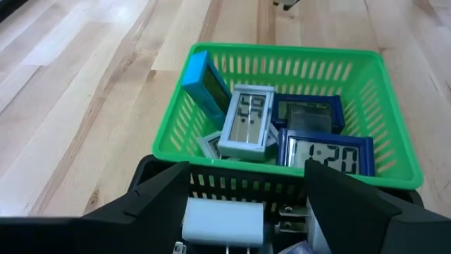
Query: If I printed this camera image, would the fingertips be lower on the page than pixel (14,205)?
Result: No.
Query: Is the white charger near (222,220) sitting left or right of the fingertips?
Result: Looks like left.
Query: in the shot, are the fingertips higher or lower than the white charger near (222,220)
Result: The fingertips are higher in the shot.
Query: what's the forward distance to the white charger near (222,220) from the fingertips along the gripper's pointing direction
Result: Something like 0.8 cm.
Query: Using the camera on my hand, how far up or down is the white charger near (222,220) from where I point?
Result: Approximately 3.8 cm down.
